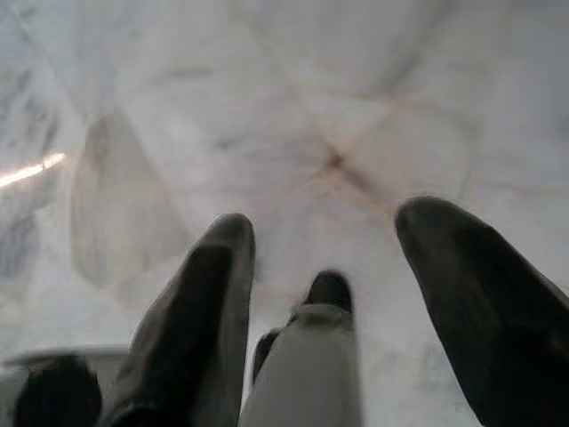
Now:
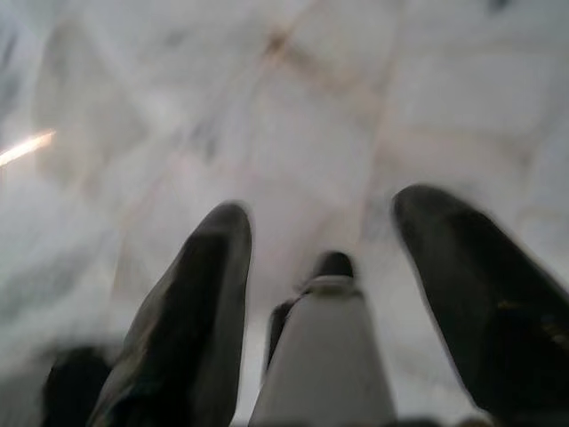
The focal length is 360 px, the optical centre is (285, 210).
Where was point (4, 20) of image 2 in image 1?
[49, 105]
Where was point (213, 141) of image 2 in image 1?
[263, 263]
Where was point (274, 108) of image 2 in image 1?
[330, 236]
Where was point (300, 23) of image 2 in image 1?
[361, 147]
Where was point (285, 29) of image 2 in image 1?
[345, 151]
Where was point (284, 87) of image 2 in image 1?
[342, 214]
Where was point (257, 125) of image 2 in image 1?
[311, 252]
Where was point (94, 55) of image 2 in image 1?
[138, 148]
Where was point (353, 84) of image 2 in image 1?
hidden
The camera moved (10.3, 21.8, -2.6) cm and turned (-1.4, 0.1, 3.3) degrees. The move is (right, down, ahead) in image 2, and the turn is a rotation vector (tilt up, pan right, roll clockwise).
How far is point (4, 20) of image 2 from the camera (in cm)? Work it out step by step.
In image 1: (49, 105)
Lens distortion: small
With the camera's turn undone = (49, 105) rotated by (1.4, -0.1, -3.3) degrees = (40, 109)
Parallax in y = 109 - 20 = 89 px
Pixels from centre = 109 - 210 = -101 px
Depth = (focal length * move down - pixels from centre * move ahead) / parallax = (360 * 21.8 - (-101) * (-2.6)) / 89 = (7848 - 262.6) / 89 = 7585.4 / 89 = 85.2 cm
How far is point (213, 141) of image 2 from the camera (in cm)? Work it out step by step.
In image 1: (263, 263)
Lens distortion: small
With the camera's turn undone = (263, 263) rotated by (1.4, -0.1, -3.3) degrees = (265, 255)
Parallax in y = 255 - 141 = 114 px
Pixels from centre = 255 - 210 = 45 px
Depth = (focal length * move down - pixels from centre * move ahead) / parallax = (360 * 21.8 - 45 * (-2.6)) / 114 = (7848 - (-117)) / 114 = 7965 / 114 = 69.9 cm
